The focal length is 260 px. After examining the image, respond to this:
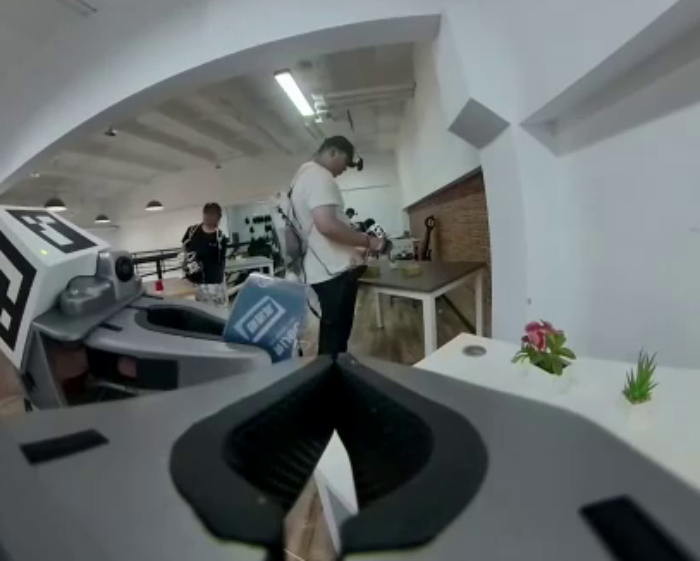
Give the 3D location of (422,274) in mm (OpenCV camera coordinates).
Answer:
(509, -35, 1822)

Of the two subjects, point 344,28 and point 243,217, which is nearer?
point 344,28

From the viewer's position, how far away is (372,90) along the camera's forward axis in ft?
8.587

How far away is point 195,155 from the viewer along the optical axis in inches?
146.88

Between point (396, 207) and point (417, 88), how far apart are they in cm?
219.0

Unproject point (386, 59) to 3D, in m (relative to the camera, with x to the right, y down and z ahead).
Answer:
(0.447, -2.421, 2.239)

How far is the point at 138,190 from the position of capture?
12.948 feet

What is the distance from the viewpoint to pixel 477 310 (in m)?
2.022

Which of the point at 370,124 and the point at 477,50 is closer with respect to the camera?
the point at 477,50

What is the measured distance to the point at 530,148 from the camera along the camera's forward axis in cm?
85.7

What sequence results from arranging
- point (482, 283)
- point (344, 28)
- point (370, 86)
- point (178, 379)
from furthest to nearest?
point (370, 86)
point (482, 283)
point (344, 28)
point (178, 379)

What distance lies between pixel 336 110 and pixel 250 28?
8.188ft

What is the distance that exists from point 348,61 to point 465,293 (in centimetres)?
281.6

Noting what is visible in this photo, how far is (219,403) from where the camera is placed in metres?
0.064

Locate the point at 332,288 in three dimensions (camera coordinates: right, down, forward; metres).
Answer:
(-0.102, 0.048, 1.563)

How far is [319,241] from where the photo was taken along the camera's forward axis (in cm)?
149.7

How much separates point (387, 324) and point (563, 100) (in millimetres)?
2634

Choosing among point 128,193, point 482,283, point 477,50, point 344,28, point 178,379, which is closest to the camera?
point 178,379

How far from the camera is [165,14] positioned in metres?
0.920

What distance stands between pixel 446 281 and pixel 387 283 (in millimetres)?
364

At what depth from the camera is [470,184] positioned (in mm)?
1998

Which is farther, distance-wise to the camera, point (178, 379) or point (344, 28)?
point (344, 28)

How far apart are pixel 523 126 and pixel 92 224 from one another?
270.12 inches
